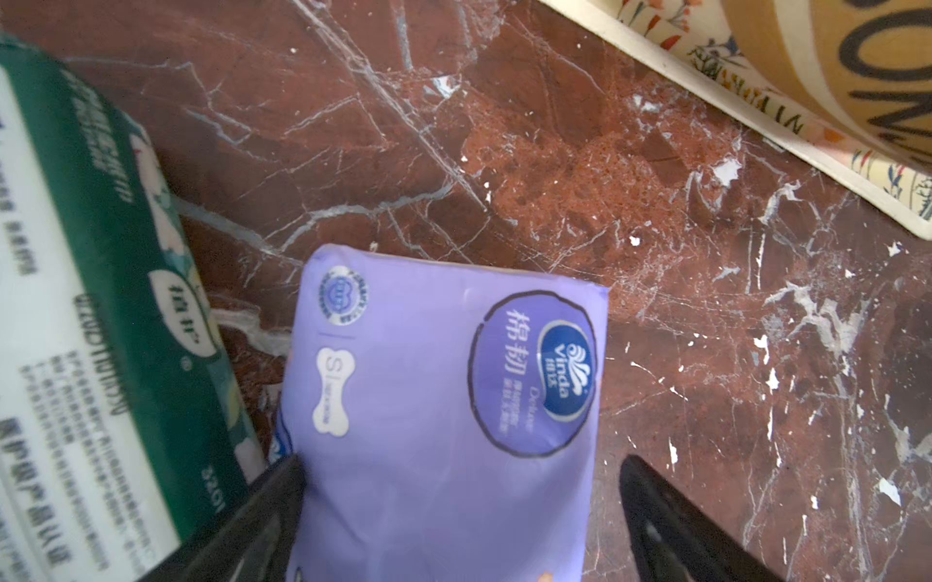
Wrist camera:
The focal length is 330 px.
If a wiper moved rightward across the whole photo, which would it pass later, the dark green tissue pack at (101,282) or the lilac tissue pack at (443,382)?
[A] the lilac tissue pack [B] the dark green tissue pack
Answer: [A]
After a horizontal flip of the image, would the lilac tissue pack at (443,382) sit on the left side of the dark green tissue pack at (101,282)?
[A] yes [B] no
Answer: [A]
